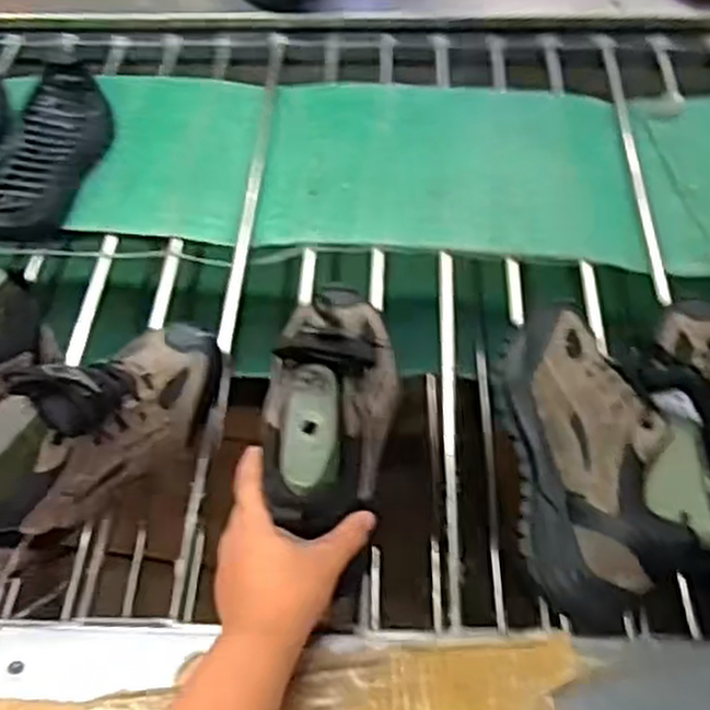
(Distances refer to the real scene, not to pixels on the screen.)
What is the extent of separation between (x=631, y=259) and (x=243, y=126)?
0.497m

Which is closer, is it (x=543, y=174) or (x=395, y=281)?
(x=543, y=174)

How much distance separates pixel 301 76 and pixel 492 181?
1.057ft

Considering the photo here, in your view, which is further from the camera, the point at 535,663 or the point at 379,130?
the point at 379,130

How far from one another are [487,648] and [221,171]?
0.645m

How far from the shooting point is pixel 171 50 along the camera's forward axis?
1.212 meters

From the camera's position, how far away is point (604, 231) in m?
0.950

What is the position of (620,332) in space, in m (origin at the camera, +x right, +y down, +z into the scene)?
(0.258, -0.022, 0.857)

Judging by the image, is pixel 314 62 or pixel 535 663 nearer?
pixel 535 663

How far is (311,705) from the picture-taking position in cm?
58.0

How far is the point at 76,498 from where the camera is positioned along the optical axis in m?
0.670

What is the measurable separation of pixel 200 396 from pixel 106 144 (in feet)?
1.501

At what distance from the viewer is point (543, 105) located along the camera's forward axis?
3.593 ft

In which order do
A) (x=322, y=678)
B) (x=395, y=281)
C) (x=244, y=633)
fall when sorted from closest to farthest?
(x=244, y=633) < (x=322, y=678) < (x=395, y=281)

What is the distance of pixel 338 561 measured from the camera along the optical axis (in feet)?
1.961

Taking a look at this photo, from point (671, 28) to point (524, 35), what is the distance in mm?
203

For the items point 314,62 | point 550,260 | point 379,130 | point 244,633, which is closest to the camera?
point 244,633

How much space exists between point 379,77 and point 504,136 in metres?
0.204

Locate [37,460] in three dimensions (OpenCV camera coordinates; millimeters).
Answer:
(-236, 78, 649)

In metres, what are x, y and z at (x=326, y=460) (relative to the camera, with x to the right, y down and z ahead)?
(-0.019, 0.072, 0.599)

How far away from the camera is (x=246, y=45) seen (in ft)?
3.981

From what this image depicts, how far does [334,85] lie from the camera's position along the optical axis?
3.745 ft

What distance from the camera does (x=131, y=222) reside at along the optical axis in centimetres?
94.4
